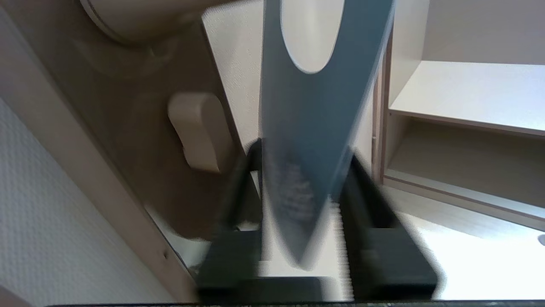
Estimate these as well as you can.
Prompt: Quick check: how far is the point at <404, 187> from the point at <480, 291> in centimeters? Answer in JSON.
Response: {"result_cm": 42.4}

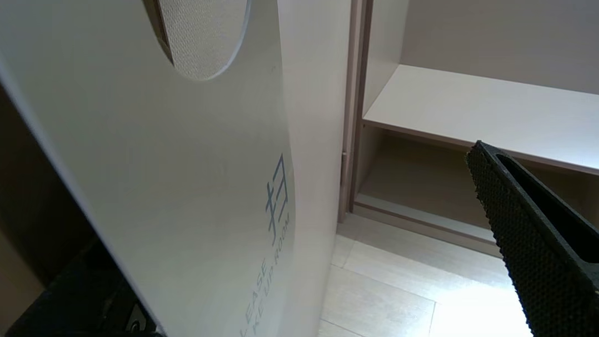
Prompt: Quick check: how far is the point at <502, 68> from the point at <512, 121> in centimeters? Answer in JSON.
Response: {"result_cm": 26.2}

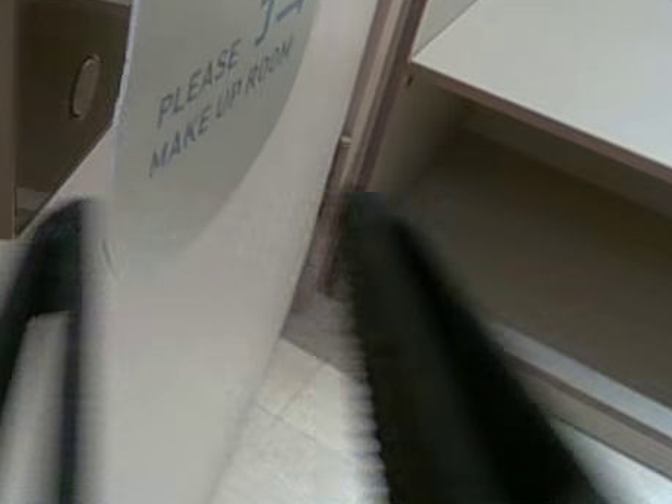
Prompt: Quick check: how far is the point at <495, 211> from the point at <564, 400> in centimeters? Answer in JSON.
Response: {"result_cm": 31.9}

